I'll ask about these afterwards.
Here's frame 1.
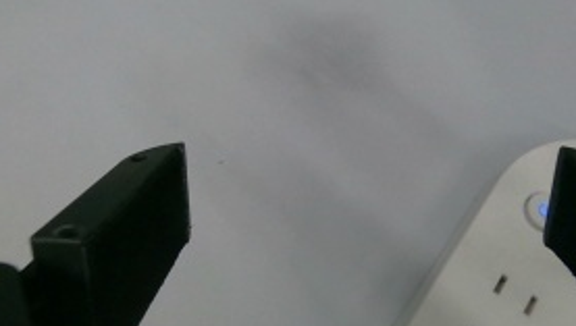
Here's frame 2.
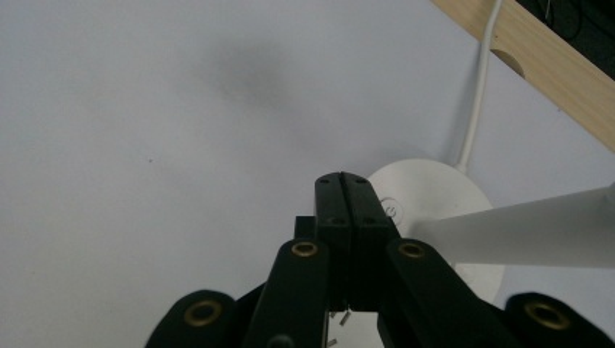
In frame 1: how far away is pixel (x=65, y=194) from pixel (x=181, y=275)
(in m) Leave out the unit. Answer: 0.071
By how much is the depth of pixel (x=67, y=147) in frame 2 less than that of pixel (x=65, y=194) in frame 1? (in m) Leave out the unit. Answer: 0.035
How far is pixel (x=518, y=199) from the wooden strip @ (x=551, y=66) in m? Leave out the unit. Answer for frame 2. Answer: 0.137
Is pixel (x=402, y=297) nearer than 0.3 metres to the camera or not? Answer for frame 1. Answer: Yes
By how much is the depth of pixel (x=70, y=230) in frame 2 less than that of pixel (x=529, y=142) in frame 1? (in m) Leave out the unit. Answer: 0.041
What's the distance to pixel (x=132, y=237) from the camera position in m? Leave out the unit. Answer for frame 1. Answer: 0.077
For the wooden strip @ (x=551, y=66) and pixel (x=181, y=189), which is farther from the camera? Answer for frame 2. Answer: wooden strip @ (x=551, y=66)
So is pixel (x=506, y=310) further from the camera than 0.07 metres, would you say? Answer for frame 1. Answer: Yes
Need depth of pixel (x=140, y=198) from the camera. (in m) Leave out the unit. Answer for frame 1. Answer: 0.080
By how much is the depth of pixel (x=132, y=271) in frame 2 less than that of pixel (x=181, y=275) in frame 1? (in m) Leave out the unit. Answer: 0.029
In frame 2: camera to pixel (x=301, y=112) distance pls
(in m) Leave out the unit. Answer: 0.221
